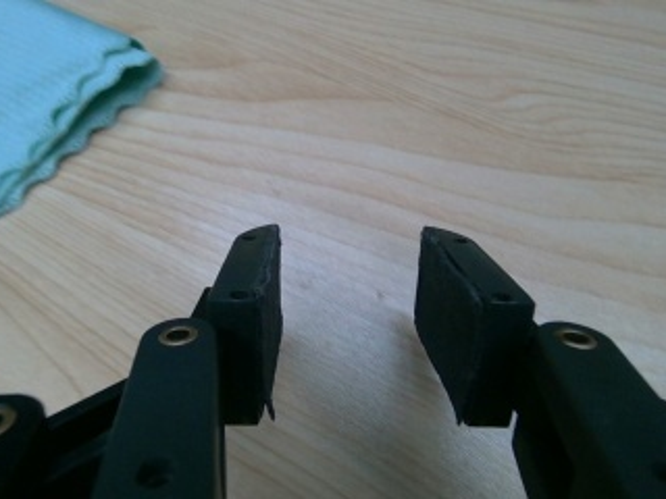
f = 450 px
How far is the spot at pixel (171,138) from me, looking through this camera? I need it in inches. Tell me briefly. 6.1 in from the camera.
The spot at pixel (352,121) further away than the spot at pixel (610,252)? Yes.
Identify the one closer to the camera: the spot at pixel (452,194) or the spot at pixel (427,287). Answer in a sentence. That would be the spot at pixel (427,287).
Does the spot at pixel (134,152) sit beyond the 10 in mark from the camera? No.
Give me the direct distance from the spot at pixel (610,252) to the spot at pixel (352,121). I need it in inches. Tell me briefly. Looks like 3.5 in.
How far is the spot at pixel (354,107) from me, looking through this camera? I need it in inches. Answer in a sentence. Its depth is about 6.3 in.
